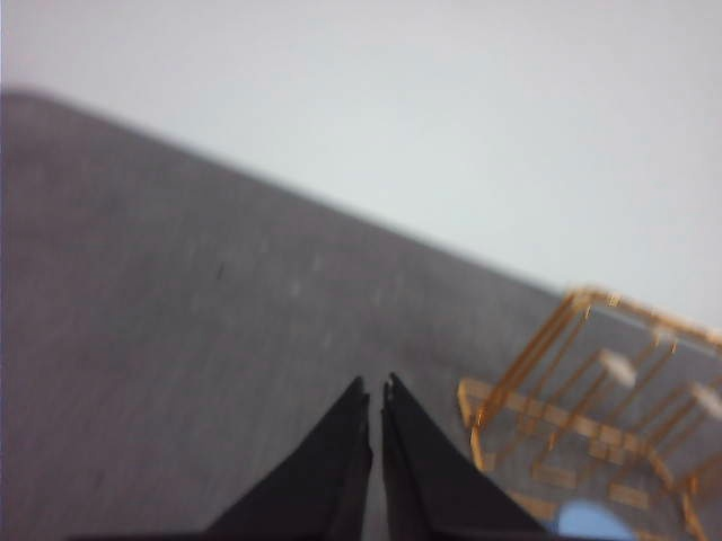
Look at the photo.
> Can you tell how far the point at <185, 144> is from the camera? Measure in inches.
About 29.7 inches.
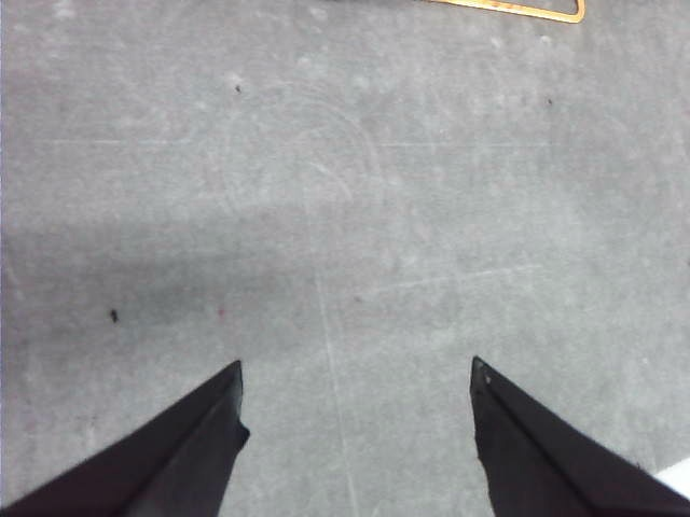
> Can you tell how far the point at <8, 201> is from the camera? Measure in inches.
About 7.9 inches.
